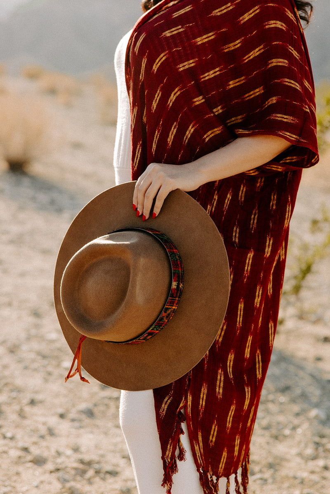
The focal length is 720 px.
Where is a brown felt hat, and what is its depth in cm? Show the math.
Location: (141, 289)
Edge pixels: (134, 182), (134, 390)
Apparent span = 390 - 182 = 208 px
Actual span ~ 36.6 cm
Distance = focal length * actual span / apparent span = 720 * 36.6 / 208 = 126.7 cm
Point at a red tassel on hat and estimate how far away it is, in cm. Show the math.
Location: (78, 362)
Edge pixels: (66, 382), (81, 334)
Apparent span = sqrt((81 - 66)**2 + (382 - 334)**2) = 50 px
Actual span ~ 9.2 cm
Distance = focal length * actual span / apparent span = 720 * 9.2 / 50 = 132.5 cm
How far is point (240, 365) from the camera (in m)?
1.41
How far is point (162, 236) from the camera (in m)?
1.26
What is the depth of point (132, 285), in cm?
120.6
